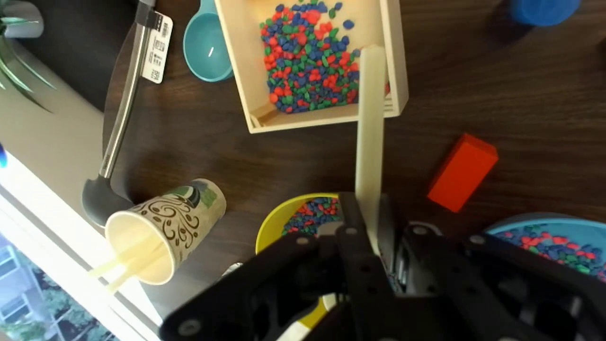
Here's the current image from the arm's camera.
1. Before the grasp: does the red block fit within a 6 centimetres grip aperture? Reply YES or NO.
YES
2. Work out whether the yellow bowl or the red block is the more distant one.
the yellow bowl
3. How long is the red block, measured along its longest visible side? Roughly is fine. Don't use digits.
six centimetres
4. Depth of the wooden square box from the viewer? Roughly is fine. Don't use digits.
twenty-five centimetres
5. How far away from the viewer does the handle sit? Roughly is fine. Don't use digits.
fifteen centimetres
